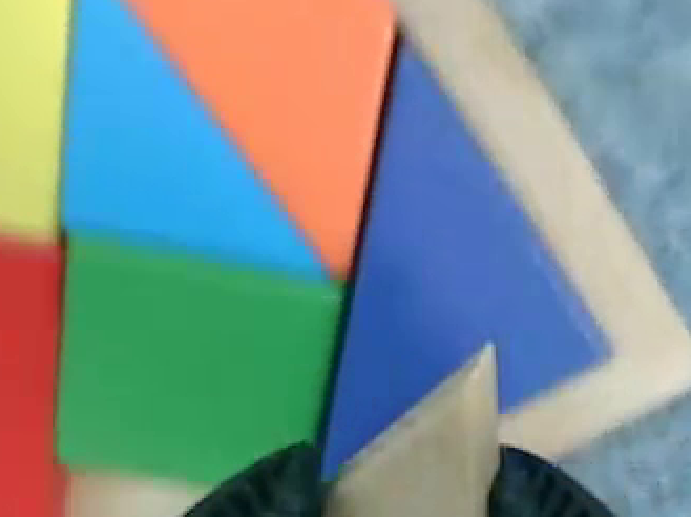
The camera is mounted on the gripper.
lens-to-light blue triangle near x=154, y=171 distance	11.6 cm.
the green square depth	12.5 cm.
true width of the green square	3.5 cm.
